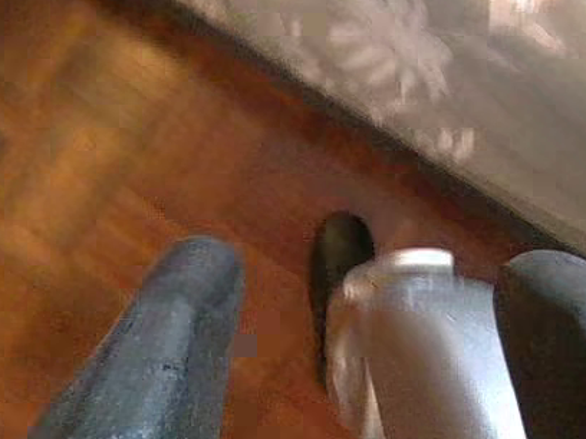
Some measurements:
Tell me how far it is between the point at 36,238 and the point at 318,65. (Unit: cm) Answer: 43.9cm
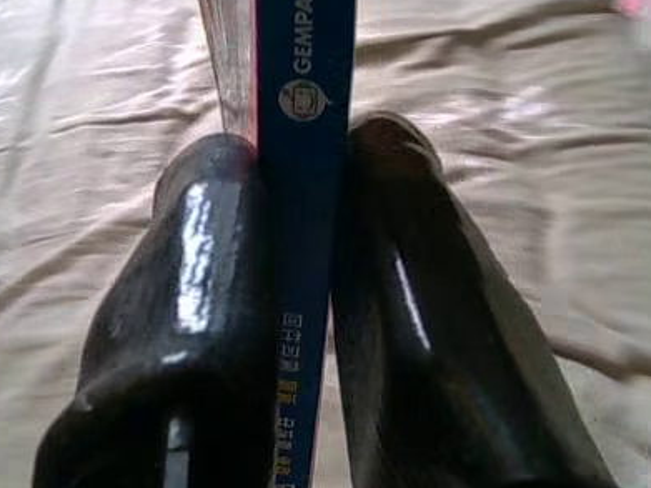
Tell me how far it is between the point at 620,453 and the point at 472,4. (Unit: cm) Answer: 45.7cm
